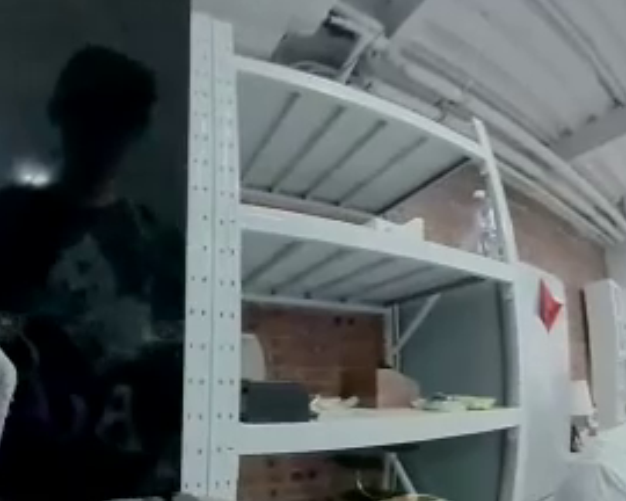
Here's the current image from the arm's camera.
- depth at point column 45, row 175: 0.22 metres
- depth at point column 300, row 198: 1.57 metres
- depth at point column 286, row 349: 1.36 metres
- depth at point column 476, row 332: 1.30 metres
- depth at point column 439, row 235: 1.57 metres
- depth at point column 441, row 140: 1.21 metres
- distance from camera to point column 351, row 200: 1.62 metres
